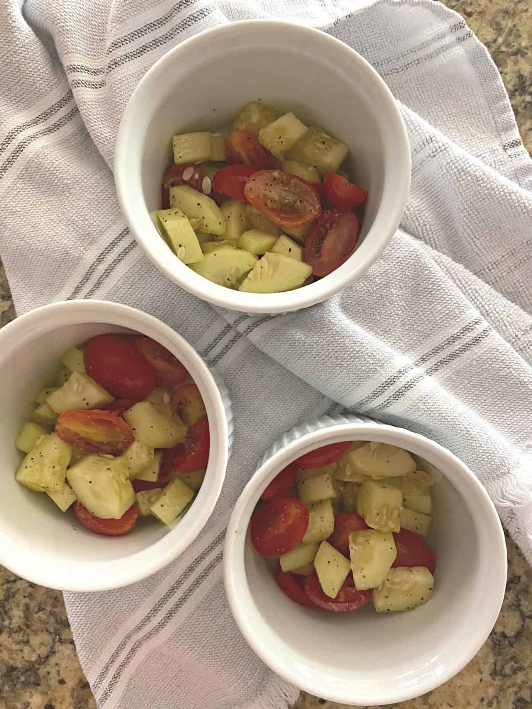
need width of the white ceramic ramekin at (284, 86)
Tell me briefly. roughly 0.096 meters
Camera-to-chopped cucumber chunk at (276, 274) range? Tell me briefly. Looks like 0.324 meters.
Could you tell me whether the cucumber tomato salad at (261, 202) would fit into a gap 0.1 meters wide? Yep
How much is the width of the halved cherry tomato at (94, 431)? Tell me briefly. About 0.015 meters.
Along whichever side is longest, how long is the chopped cucumber chunk at (276, 274)? Tell me briefly. Approximately 0.025 meters.
